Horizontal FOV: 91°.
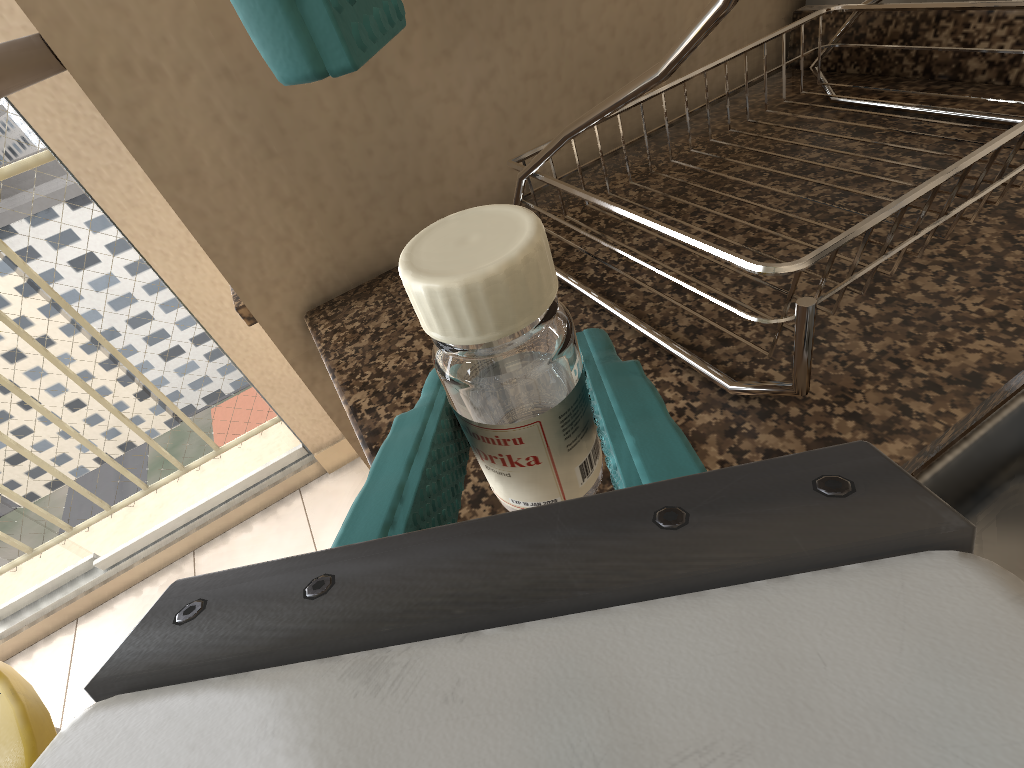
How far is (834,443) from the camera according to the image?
0.230 meters

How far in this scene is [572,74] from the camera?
1.484ft

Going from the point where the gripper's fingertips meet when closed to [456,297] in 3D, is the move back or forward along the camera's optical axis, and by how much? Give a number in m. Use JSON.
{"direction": "back", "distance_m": 0.071}

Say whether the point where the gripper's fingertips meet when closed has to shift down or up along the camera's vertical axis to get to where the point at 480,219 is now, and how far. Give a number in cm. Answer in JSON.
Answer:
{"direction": "up", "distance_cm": 4.0}

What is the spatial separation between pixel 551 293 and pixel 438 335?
0.031 metres

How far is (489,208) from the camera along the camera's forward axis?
0.134 meters

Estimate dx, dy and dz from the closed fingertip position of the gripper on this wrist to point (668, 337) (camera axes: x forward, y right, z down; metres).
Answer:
(0.122, 0.092, -0.026)

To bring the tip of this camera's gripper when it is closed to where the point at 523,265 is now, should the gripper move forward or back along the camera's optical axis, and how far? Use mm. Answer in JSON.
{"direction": "back", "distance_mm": 71}

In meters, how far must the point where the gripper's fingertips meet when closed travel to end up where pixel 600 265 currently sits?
0.224

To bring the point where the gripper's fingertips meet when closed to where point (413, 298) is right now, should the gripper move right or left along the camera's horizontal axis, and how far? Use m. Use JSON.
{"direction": "left", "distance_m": 0.028}

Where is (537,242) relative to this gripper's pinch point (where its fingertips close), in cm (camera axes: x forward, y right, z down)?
(-6.8, 0.2, -3.0)

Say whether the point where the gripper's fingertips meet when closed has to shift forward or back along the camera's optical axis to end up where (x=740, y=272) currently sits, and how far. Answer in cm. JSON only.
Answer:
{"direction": "forward", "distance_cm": 11.3}

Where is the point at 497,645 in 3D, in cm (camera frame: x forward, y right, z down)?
(5.4, -0.2, 2.9)

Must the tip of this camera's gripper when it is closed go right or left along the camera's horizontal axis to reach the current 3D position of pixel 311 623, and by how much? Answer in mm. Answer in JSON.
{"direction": "left", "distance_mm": 30}

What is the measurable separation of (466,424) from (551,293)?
48 millimetres

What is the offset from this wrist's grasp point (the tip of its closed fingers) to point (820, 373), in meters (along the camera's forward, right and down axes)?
(0.074, 0.156, -0.003)

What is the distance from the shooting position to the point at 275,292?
42.5 centimetres

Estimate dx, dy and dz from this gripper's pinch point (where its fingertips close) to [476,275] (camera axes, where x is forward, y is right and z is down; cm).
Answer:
(-7.4, -1.2, -2.1)

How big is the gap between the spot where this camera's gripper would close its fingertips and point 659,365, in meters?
0.135

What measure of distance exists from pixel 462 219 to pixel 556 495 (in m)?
0.092
